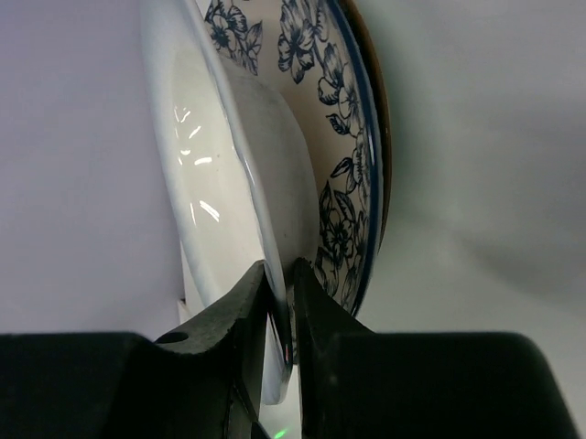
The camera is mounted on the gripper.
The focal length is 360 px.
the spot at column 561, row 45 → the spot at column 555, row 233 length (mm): 61
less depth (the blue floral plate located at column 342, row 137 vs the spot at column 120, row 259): blue floral plate located at column 342, row 137
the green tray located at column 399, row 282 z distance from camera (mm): Not in the image
